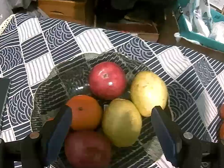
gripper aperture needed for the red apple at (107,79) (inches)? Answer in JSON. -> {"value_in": 2.6}
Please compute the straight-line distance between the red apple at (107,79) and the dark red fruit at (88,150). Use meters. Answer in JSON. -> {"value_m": 0.119}
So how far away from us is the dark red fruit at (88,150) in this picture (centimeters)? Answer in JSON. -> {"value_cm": 16.6}
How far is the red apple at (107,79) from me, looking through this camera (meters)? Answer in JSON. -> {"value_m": 0.235}
